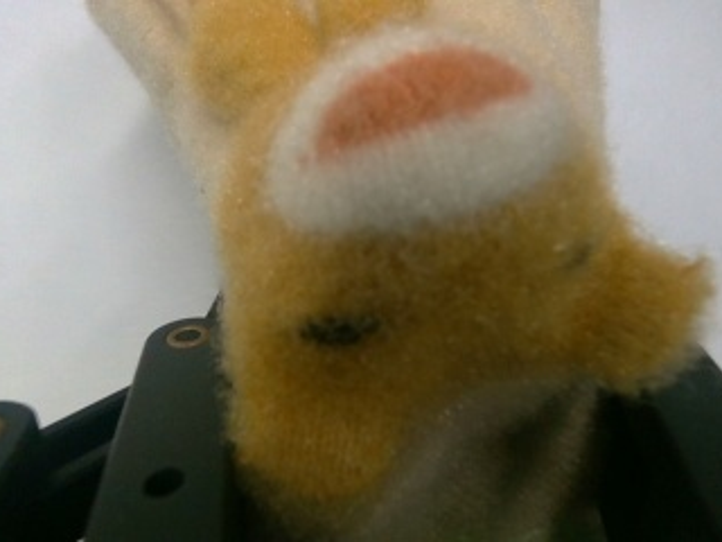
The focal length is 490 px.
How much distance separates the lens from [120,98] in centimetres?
14.4

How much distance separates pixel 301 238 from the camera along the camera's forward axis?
0.050 m

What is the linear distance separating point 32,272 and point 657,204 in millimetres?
179

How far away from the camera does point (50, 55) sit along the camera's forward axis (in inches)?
5.75

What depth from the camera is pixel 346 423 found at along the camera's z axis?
55mm

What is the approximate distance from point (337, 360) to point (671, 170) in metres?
0.137

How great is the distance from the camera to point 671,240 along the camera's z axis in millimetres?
141

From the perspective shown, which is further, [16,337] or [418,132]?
[16,337]

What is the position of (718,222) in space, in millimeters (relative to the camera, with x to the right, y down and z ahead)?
(105, -14, 142)

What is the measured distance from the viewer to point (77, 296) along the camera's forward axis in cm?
13.4

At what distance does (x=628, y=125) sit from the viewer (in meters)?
0.146

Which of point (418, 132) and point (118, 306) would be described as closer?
point (418, 132)

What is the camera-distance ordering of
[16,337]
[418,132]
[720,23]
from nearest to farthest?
[418,132]
[16,337]
[720,23]

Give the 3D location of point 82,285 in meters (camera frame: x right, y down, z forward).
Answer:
(-0.077, 0.004, 0.135)

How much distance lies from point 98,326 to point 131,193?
38 mm

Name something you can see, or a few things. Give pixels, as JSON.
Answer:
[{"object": "orange glove", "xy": [427, 281]}]

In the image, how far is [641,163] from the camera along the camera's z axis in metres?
0.144
